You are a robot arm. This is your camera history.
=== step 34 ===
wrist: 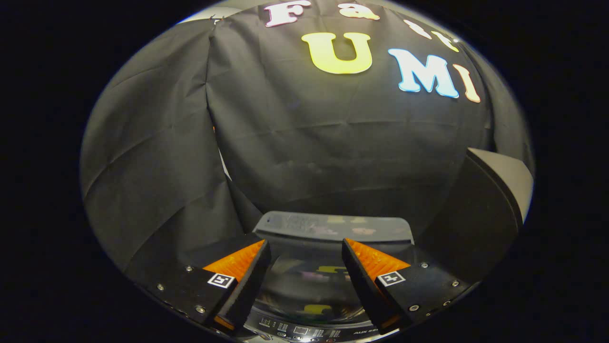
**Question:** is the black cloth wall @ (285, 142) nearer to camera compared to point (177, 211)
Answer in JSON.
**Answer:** {"answer": false}

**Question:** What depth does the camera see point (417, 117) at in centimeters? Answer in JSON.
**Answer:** {"answer_cm": 55.5}

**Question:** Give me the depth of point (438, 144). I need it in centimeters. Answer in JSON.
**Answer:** {"answer_cm": 57.7}

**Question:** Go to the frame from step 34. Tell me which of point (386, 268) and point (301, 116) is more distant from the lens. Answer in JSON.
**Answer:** {"answer": "point (301, 116)"}

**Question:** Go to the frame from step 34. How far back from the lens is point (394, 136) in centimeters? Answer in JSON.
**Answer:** {"answer_cm": 63.1}

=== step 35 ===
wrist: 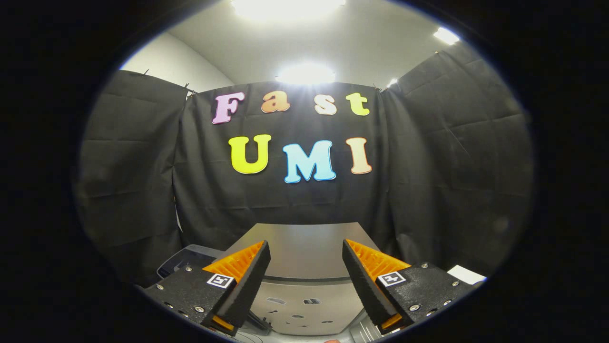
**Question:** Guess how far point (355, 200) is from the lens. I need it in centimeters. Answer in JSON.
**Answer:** {"answer_cm": 103.7}

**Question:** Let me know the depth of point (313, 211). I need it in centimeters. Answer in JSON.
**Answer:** {"answer_cm": 105.0}

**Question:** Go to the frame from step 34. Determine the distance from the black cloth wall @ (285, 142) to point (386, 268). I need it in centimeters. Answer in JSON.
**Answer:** {"answer_cm": 66.5}

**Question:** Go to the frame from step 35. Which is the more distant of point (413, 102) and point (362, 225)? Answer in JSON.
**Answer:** {"answer": "point (362, 225)"}

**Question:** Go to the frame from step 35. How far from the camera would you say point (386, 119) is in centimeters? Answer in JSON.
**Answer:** {"answer_cm": 101.8}

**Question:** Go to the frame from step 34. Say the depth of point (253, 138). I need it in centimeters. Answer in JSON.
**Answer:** {"answer_cm": 64.3}

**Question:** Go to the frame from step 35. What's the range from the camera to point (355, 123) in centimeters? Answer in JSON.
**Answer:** {"answer_cm": 107.1}

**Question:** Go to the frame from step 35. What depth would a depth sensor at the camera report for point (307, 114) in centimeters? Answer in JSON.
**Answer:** {"answer_cm": 108.9}

